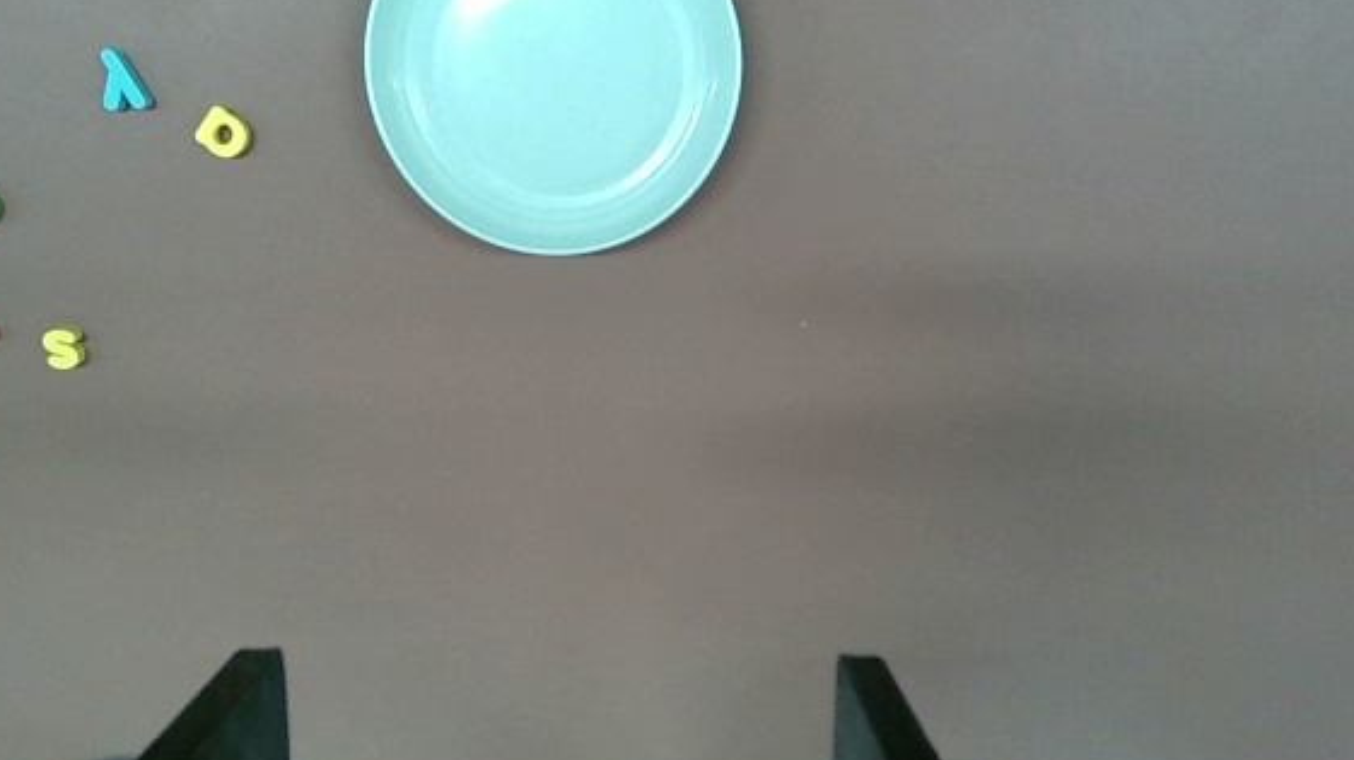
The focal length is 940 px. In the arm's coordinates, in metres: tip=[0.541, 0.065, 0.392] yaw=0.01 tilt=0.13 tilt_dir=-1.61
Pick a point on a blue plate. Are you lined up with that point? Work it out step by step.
Blue plate: at (553, 66)
Going straight down, the gripper lands at: (610, 271)
Offset right in the image ≈ -0.029 m
Offset up in the image ≈ 0.116 m
Image right, in the arm's axes = (cos(yaw), sin(yaw)) = (cos(0.01), sin(0.01)) = (1.000, 0.010)
Image up, in the arm's axes = (-sin(yaw), cos(yaw)) = (-0.010, 1.000)
Move = offset right * image right + offset up * image up = -0.029 * (1.000, 0.010) + 0.116 * (-0.010, 1.000) = (-0.030, 0.116) m
New position = tip + move = (0.541, 0.065) + (-0.030, 0.116) = (0.511, 0.181) m
Distance to move = sqrt((-0.030)^2 + 0.116^2) = 0.120 m
Lined up (within 0.02 m)? 0.120 >= 0.02, so no
